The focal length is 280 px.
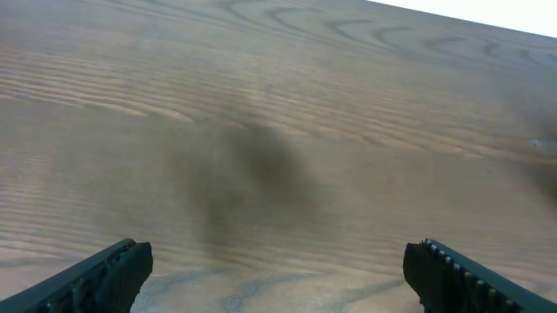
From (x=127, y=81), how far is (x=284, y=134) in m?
0.23

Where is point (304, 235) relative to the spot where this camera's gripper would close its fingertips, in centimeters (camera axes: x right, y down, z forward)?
(2.9, 5.9, 24.2)

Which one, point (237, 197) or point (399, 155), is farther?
point (399, 155)

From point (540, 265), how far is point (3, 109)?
2.340 ft

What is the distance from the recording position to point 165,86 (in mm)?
399

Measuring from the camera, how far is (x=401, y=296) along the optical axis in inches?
12.74

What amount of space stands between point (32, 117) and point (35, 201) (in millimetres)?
113

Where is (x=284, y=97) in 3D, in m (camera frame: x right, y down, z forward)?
(0.005, -0.089, 0.425)

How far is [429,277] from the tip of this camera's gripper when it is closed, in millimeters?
46

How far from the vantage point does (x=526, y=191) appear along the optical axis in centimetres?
42.4

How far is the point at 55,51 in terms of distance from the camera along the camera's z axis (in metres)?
0.40

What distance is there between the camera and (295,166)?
0.38m

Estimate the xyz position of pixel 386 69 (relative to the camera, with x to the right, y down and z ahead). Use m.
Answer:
(0.186, -0.153, 0.493)

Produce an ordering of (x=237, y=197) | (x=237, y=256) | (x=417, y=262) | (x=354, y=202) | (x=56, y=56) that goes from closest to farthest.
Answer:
(x=417, y=262)
(x=237, y=256)
(x=237, y=197)
(x=354, y=202)
(x=56, y=56)

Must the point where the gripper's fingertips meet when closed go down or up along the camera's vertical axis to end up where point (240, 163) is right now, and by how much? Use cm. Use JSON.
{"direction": "up", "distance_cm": 2.6}

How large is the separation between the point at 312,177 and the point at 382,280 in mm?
147

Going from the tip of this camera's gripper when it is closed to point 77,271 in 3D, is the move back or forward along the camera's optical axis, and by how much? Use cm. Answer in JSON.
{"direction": "back", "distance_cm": 2.7}

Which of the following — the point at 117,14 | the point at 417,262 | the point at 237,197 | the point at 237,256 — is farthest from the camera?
the point at 117,14

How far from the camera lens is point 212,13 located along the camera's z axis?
485 mm

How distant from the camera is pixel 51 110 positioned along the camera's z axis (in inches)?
13.93

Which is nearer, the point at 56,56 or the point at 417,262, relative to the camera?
the point at 417,262

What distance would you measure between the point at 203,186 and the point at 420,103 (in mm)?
373

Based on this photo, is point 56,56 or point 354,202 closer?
point 354,202

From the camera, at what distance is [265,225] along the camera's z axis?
1.098 feet

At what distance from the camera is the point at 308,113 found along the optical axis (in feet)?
1.38

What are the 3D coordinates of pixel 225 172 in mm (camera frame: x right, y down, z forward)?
(-69, 19, 356)

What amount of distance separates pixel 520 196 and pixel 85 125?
61.6 centimetres
